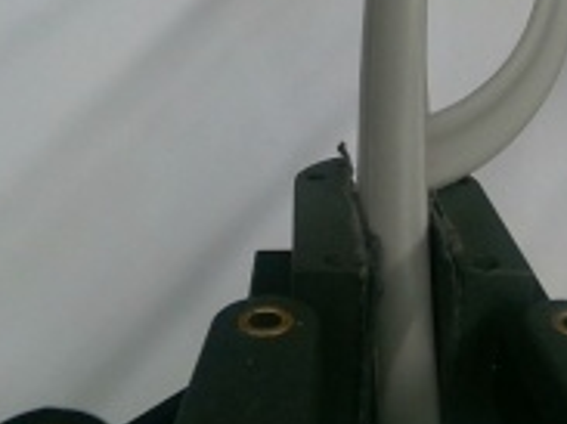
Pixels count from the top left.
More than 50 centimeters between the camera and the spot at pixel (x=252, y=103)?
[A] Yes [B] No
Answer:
B
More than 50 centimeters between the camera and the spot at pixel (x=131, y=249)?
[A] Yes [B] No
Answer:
B
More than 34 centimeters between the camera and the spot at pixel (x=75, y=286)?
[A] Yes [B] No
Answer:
B
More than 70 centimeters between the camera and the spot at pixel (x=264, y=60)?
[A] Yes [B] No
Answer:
B
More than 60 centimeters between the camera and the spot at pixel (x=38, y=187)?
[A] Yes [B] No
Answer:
B
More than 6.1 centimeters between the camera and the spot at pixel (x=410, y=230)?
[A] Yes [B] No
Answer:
A
